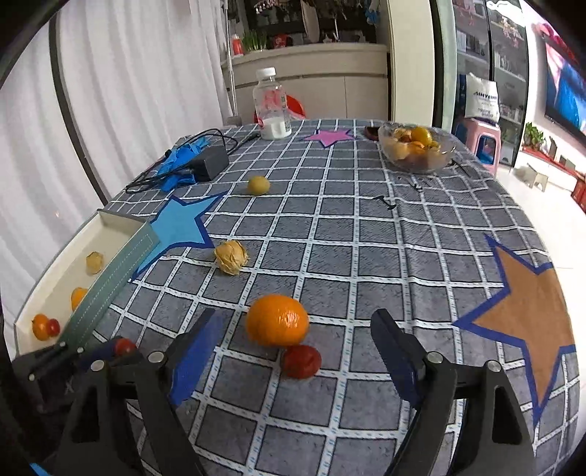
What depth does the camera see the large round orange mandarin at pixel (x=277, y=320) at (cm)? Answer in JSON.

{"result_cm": 12.5}

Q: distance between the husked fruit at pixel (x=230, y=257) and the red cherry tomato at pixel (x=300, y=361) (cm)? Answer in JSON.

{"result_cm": 10.5}

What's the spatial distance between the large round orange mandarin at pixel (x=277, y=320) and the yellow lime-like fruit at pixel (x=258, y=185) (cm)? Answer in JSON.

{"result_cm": 19.2}

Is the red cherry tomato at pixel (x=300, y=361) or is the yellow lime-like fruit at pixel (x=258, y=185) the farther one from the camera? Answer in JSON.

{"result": "yellow lime-like fruit"}

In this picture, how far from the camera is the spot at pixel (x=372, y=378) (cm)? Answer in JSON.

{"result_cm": 12.0}

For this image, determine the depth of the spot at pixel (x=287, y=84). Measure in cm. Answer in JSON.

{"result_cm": 119.8}

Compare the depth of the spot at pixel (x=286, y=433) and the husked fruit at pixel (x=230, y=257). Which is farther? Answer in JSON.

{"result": "husked fruit at pixel (x=230, y=257)"}

